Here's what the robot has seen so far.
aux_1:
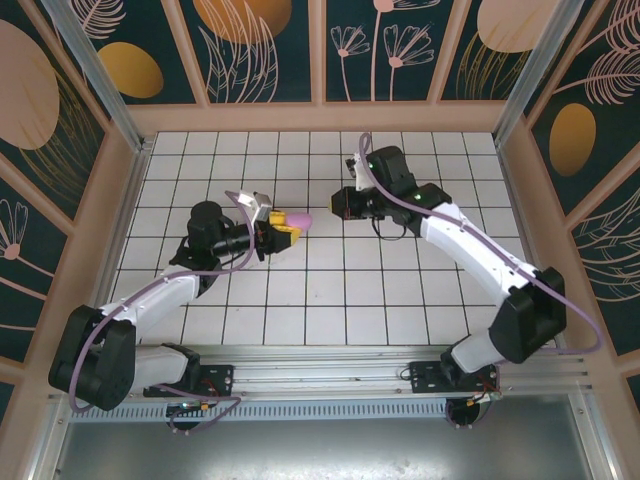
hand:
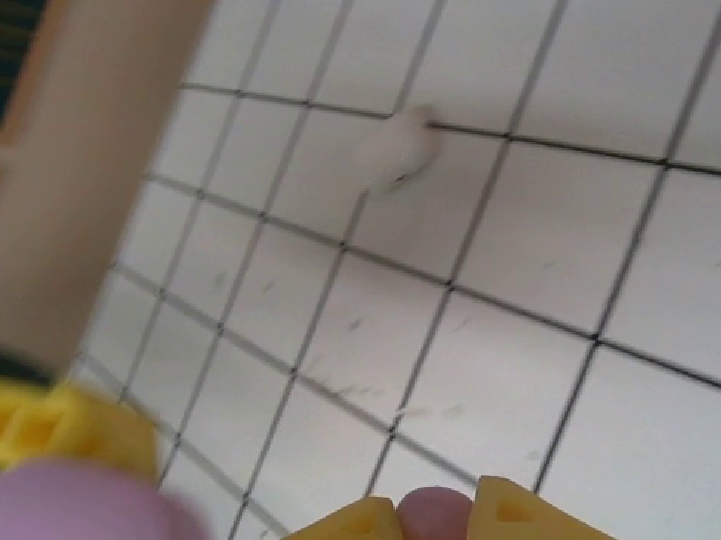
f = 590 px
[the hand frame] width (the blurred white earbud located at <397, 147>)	5.8 cm
